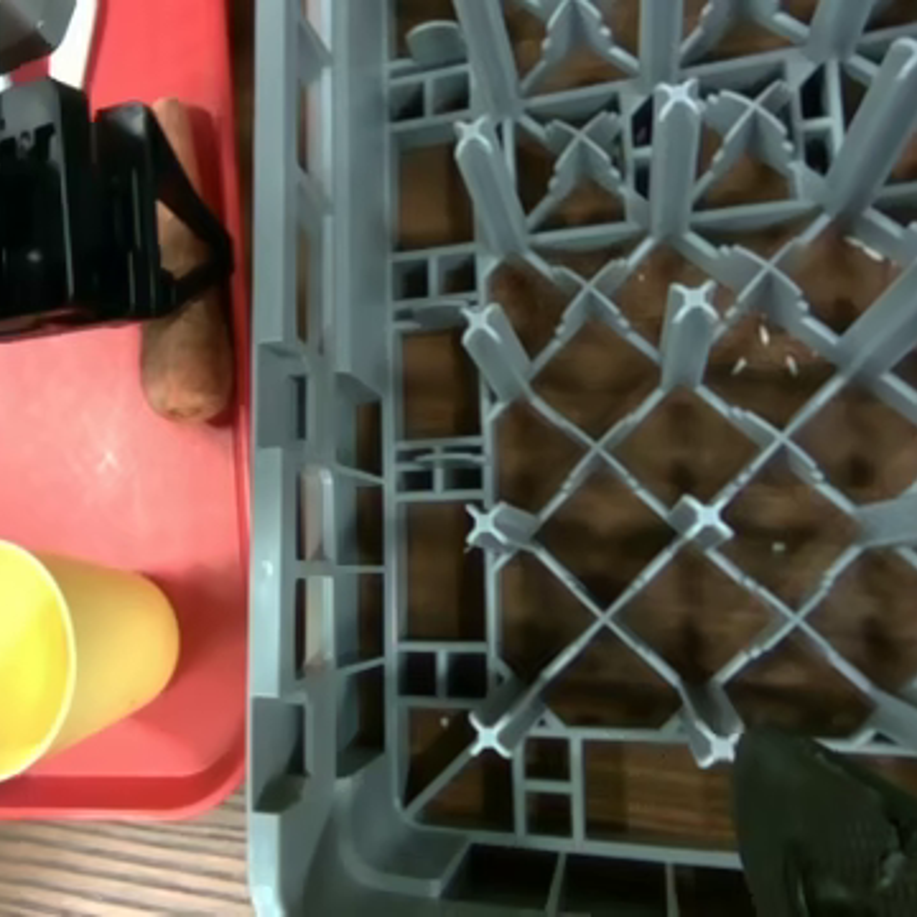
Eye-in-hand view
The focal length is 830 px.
> would 40 centimetres of forward travel leave the gripper short of the dishwasher rack at (678, 383)
(A) Yes (B) No
B
> What's the horizontal offset of the dishwasher rack at (678, 383) from the tool tip in this view?
(A) left by 11.0 centimetres (B) right by 11.0 centimetres
B
